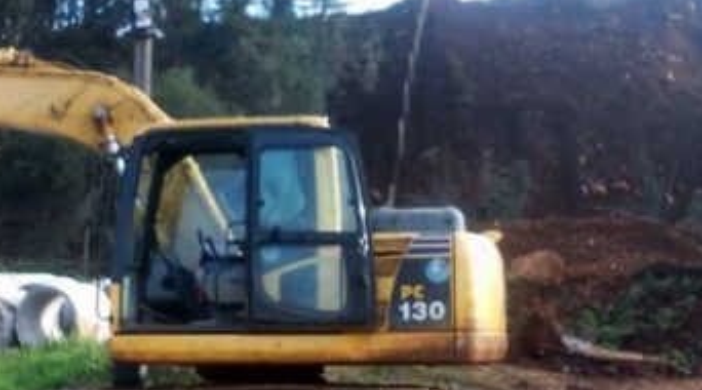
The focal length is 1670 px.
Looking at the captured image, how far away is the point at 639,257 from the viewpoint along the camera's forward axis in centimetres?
2714

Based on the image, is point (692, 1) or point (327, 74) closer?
point (327, 74)

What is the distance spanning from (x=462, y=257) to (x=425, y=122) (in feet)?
141

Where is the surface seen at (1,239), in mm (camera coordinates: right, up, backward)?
(-8851, -1122, -42496)

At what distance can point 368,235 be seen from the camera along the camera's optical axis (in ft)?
38.5

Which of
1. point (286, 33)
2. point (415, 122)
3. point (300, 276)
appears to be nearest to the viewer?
point (300, 276)

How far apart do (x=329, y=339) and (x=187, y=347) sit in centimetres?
99

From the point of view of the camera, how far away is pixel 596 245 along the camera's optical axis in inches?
1112

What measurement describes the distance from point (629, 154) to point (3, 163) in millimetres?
21412

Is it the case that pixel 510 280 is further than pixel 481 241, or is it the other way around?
pixel 510 280

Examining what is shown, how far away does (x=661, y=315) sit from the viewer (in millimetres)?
23391

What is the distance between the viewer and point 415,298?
1181cm

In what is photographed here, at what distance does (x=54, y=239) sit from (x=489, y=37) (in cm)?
2205

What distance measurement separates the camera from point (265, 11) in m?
43.4

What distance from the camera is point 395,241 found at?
12017 mm

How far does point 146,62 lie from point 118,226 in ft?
34.8

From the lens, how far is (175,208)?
12134 millimetres

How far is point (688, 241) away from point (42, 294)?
42.3 ft

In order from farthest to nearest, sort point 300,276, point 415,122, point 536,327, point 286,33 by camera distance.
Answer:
1. point 415,122
2. point 286,33
3. point 536,327
4. point 300,276

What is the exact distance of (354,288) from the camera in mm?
11695

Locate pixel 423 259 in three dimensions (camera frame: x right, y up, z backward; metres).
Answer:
(0.52, -0.46, -11.91)

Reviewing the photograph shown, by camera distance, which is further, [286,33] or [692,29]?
[692,29]

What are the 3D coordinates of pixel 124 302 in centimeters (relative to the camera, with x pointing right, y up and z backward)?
(-161, -76, -1186)
